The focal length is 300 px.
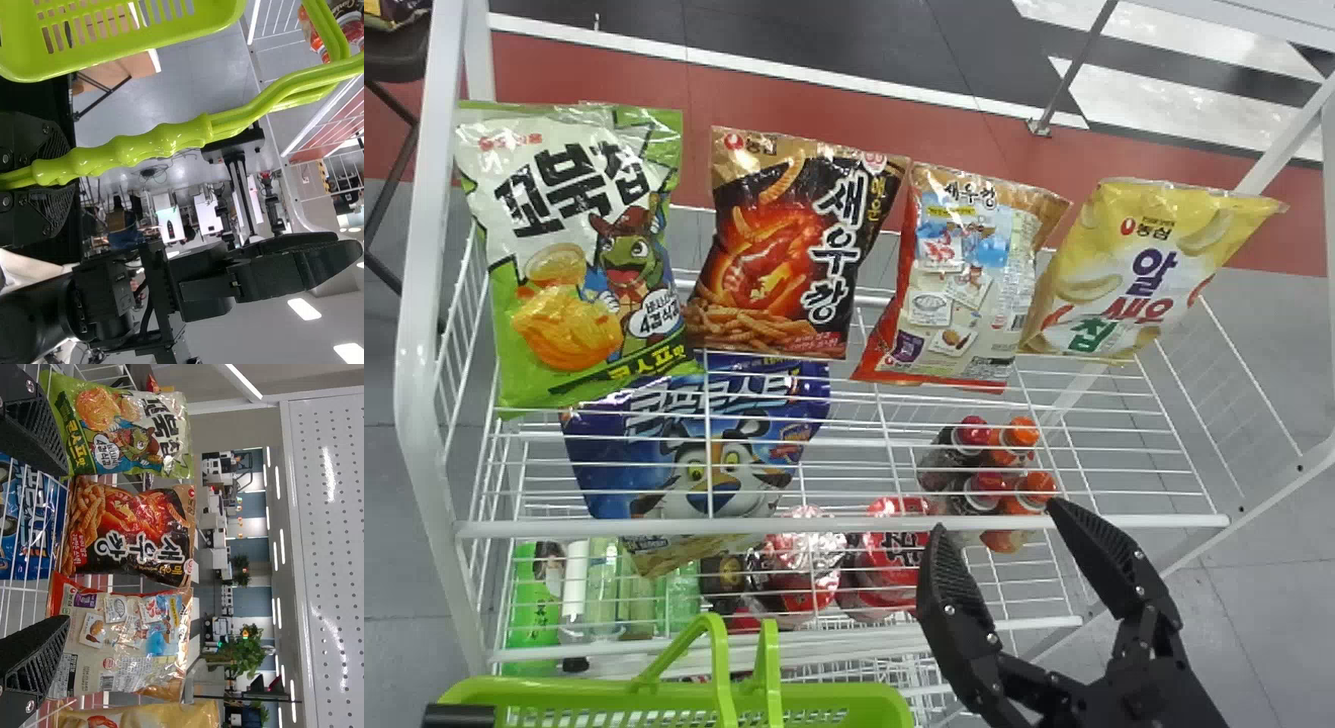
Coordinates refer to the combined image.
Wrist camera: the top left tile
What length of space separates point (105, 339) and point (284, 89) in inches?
10.70

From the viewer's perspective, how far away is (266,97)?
0.153 meters

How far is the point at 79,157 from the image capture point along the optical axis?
0.144 meters

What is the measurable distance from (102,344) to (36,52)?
303mm

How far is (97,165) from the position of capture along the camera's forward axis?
0.475 feet

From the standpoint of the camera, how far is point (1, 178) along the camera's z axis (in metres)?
0.153

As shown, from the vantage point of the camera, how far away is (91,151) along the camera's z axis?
0.143m

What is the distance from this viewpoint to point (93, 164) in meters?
0.144

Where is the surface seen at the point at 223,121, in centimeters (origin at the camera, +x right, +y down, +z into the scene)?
(2.0, -2.9, 14.5)

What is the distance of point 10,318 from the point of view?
27.6cm

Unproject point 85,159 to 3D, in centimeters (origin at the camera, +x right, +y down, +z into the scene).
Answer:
(-4.7, -1.1, 14.3)

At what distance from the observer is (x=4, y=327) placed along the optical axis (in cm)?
27.5

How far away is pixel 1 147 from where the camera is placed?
14.9 centimetres

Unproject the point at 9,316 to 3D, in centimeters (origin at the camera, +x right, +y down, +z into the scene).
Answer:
(-16.3, 12.7, 27.6)
